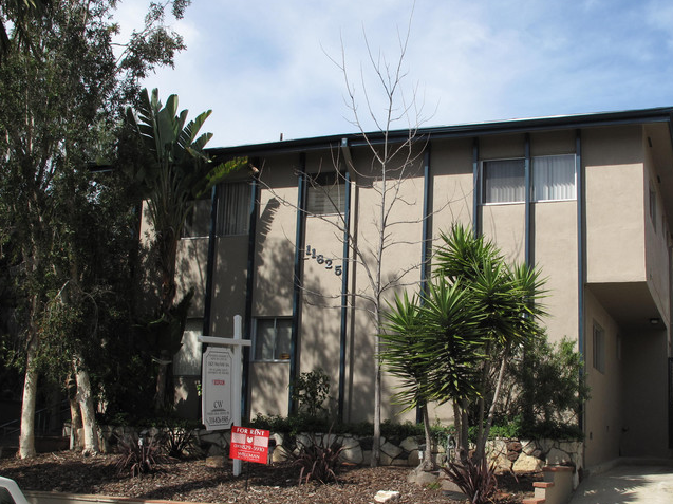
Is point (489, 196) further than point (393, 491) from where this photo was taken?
Yes

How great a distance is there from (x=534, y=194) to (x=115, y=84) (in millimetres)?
8813

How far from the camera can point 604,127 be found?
49.8 ft

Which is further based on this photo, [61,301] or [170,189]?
[170,189]

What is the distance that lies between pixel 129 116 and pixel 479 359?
30.8 ft

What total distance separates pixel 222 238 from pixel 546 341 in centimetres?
765

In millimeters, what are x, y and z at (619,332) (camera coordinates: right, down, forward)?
(7269, 2055, 20316)

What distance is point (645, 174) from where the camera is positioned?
49.0ft

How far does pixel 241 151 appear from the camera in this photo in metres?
17.8

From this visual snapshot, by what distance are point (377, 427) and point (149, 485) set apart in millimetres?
3892

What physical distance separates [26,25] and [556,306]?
10.2 m

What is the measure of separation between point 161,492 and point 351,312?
5.53 metres

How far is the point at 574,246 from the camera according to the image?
15.0 meters

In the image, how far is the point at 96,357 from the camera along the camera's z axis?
15.6 m

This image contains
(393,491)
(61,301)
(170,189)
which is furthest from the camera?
(170,189)

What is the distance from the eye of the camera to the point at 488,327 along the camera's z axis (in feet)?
38.7

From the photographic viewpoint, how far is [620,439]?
1987cm

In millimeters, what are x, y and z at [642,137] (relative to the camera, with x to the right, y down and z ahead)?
(5729, -2132, 14977)

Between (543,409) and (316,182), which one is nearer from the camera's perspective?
(543,409)

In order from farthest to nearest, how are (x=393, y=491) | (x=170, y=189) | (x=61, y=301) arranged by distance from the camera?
(x=170, y=189) > (x=61, y=301) > (x=393, y=491)

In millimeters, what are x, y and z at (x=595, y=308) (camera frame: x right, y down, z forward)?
(5248, 1132, 16093)

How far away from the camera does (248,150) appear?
1767cm

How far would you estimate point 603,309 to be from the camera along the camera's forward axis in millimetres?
17313
